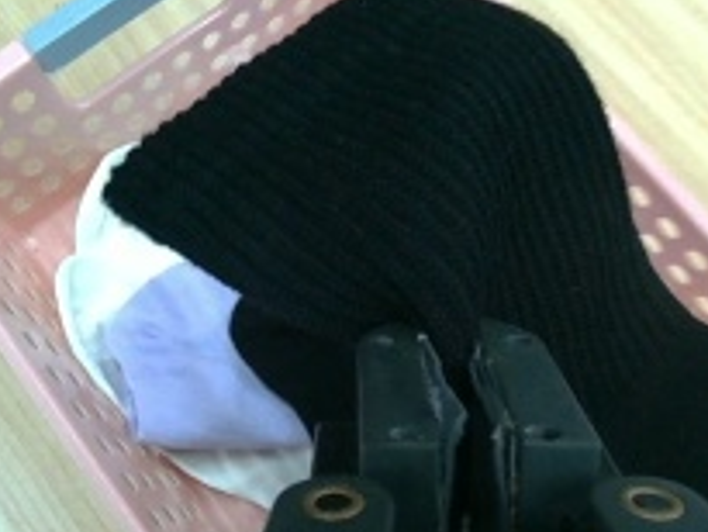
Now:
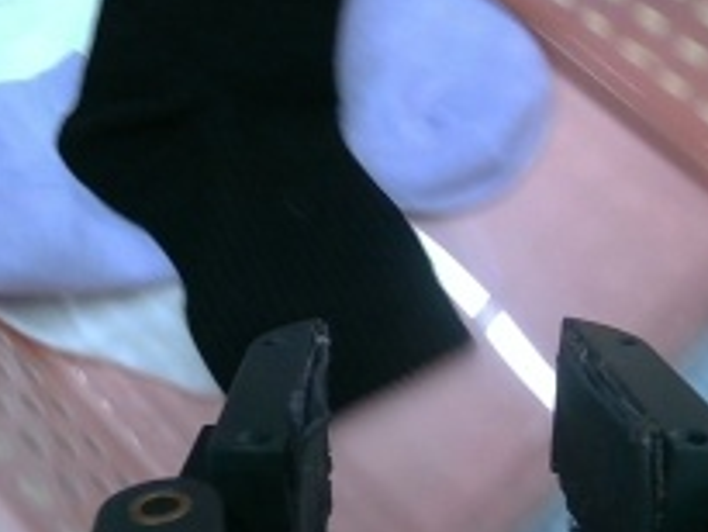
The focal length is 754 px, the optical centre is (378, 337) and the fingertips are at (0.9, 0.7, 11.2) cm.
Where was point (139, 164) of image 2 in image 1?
[287, 357]
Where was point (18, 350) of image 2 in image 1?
[181, 485]
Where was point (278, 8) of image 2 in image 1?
[381, 264]
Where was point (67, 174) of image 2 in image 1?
[233, 353]
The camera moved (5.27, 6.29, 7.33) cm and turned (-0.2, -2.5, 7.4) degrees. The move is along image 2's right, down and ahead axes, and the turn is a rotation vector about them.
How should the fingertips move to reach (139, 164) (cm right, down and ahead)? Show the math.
In image 1: (287, 357)
Lens distortion: small
Without the rotation = (287, 357) rotated by (0.2, 2.5, -7.4) degrees = (323, 364)
Parallax in y = 364 - 164 = 200 px
Pixels from centre = 364 - 337 = 27 px
Depth = (focal length * move down - pixels from centre * move ahead) / parallax = (754 * 6.29 - 27 * 7.33) / 200 = (4742.66 - 197.91) / 200 = 4544.75 / 200 = 22.7 cm
Right of the camera = (x - centre x) * depth / focal length = (139 - 378) * 22.7 / 754 = -7.2 cm
Down from the camera = (y - centre y) * depth / focal length = (164 - 337) * 22.7 / 754 = -5.2 cm
Offset = (right, down, depth) - fingertips = (-7.2, -5.2, 22.7) - (0.9, 0.7, 11.2) = (-8.1, -5.9, 11.5) cm
If I closed now, would that point be between the fingertips? no
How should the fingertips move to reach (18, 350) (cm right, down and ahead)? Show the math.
In image 1: (181, 485)
Lens distortion: small
Without the rotation = (181, 485) rotated by (0.2, 2.5, -7.4) degrees = (236, 503)
Parallax in x = 236 - 18 = 218 px
Pixels from centre = 236 - 378 = -142 px
Depth = (focal length * move right - pixels from centre * move ahead) / parallax = (754 * 5.27 - (-142) * 7.33) / 218 = (3973.58 - (-1040.86)) / 218 = 5014.44 / 218 = 23.0 cm
Right of the camera = (x - centre x) * depth / focal length = (18 - 378) * 23.0 / 754 = -11.0 cm
Down from the camera = (y - centre y) * depth / focal length = (350 - 337) * 23.0 / 754 = 0.4 cm
Offset = (right, down, depth) - fingertips = (-11.0, 0.4, 23.0) - (0.9, 0.7, 11.2) = (-11.9, -0.3, 11.8) cm
If I closed now, would that point be between the fingertips? no
